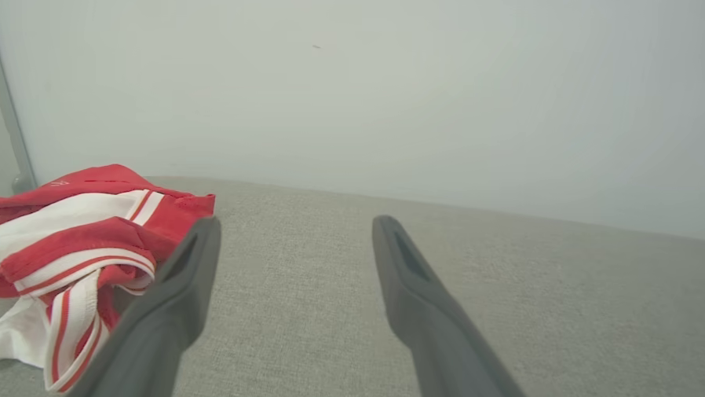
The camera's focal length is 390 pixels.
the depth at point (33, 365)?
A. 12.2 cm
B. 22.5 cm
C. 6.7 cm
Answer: B
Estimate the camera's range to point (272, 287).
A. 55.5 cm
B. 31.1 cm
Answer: B
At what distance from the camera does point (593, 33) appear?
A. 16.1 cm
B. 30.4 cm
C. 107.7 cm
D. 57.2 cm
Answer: D
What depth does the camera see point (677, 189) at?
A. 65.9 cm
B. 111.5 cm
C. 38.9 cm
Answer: A
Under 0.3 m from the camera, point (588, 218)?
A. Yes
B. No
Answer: B
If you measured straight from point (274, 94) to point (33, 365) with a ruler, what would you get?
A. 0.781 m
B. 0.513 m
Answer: B
